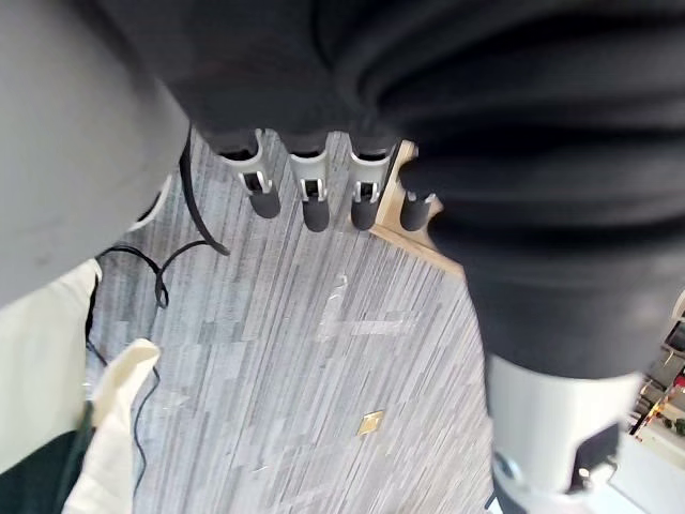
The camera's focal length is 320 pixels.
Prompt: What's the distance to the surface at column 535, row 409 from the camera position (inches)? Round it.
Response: 3 inches

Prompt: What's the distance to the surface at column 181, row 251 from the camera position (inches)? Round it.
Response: 25 inches

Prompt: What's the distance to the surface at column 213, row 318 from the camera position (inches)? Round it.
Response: 30 inches

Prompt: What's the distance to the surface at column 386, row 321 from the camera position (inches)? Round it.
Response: 44 inches

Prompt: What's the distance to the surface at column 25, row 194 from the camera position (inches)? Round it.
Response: 4 inches

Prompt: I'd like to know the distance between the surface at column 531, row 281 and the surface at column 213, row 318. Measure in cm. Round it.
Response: 78 centimetres

